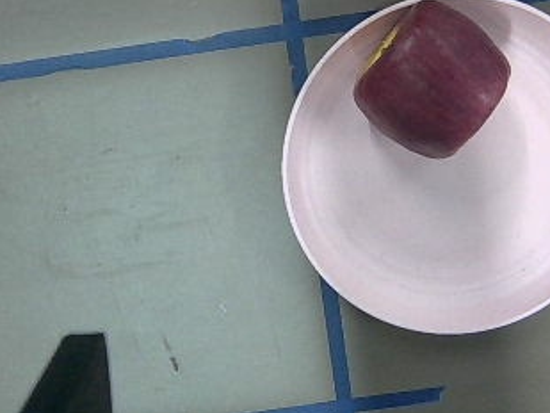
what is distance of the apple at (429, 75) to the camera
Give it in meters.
About 0.403 meters
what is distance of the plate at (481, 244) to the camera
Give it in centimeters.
About 49.7 centimeters
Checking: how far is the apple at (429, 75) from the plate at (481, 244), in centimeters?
About 13.6 centimeters
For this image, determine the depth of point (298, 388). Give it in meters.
About 0.528 meters
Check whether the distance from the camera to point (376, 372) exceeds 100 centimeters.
No
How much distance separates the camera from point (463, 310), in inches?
About 19.5 inches
